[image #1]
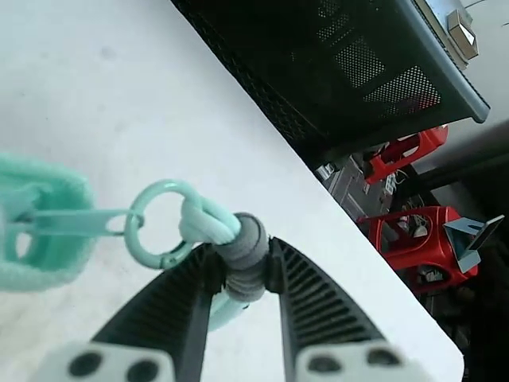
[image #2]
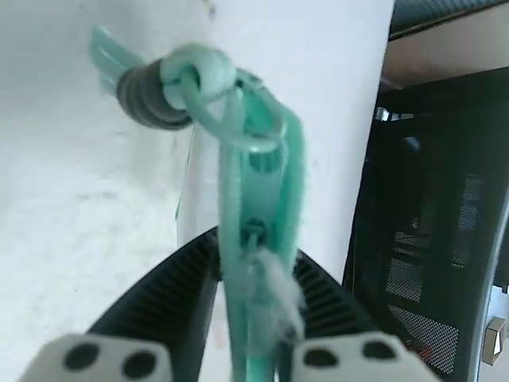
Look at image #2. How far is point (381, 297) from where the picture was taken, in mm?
Point (381, 297) is at a depth of 647 millimeters.

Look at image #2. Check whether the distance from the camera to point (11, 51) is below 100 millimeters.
no

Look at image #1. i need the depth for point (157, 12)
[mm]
The image puts point (157, 12) at a depth of 373 millimeters.

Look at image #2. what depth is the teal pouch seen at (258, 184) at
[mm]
The range from the camera to the teal pouch seen at (258, 184) is 108 millimeters.

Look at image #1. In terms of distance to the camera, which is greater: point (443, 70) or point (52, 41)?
Comparing how far point (443, 70) and point (52, 41) are from the camera, the farther is point (443, 70).

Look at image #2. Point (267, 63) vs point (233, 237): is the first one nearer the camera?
no

